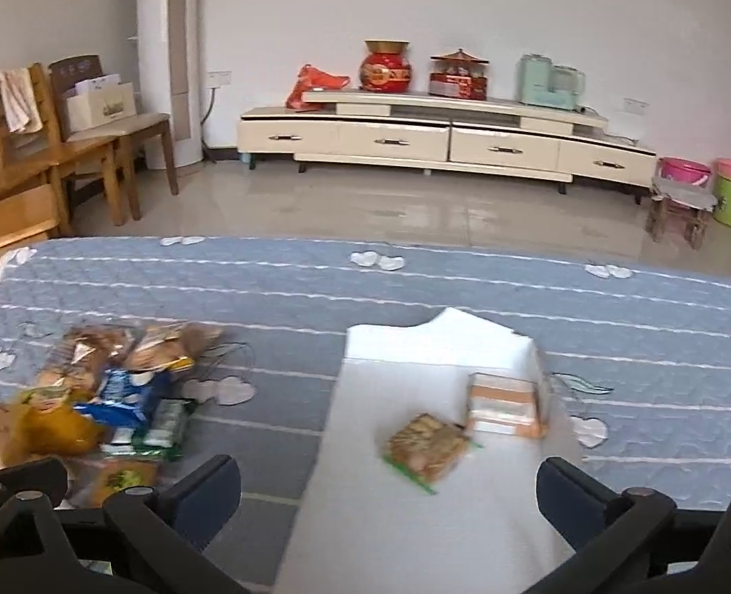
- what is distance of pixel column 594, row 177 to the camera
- 2.39 metres.
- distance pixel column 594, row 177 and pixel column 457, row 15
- 1.10 metres.
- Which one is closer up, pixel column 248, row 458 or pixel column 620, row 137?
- Pixel column 248, row 458.
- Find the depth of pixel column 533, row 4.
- 2.21 metres.
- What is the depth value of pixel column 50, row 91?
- 1.88 metres.
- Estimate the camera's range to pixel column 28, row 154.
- 1.85 metres.
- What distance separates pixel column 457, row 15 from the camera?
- 2.32 metres.
